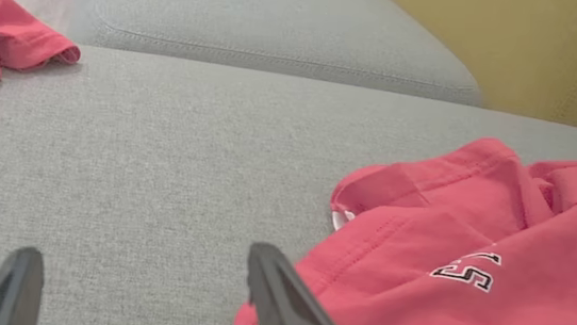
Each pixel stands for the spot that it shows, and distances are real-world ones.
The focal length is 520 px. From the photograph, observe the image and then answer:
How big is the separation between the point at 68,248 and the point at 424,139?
11.46 inches

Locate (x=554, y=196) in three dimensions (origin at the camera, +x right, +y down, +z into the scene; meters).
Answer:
(0.140, 0.020, 0.327)

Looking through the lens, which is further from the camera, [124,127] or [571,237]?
[124,127]

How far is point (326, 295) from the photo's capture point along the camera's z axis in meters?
0.237

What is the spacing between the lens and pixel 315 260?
0.815 feet

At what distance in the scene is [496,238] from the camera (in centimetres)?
29.7

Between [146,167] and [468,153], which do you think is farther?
[468,153]

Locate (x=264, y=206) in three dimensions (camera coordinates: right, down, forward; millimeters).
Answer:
(-13, 24, 292)

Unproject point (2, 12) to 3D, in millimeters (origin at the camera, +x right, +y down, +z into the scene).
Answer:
(-202, -112, 348)

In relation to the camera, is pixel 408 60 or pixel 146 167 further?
pixel 408 60

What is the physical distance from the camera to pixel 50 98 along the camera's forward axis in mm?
328

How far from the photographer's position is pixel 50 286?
201mm

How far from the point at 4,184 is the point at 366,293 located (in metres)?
0.182

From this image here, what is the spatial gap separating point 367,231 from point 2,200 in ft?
0.580

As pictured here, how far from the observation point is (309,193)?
0.316 meters

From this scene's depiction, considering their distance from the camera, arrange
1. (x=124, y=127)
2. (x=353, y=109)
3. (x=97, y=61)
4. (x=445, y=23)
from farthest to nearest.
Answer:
1. (x=445, y=23)
2. (x=353, y=109)
3. (x=97, y=61)
4. (x=124, y=127)

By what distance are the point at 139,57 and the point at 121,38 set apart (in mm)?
193

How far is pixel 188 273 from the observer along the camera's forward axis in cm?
23.4

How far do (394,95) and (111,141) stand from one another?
0.289 meters

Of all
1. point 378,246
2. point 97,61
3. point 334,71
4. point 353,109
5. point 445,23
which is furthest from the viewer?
point 445,23

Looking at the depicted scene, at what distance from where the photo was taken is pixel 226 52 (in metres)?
0.644

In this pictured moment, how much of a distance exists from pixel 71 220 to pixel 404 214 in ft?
0.522

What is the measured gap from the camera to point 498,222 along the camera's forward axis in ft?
1.006
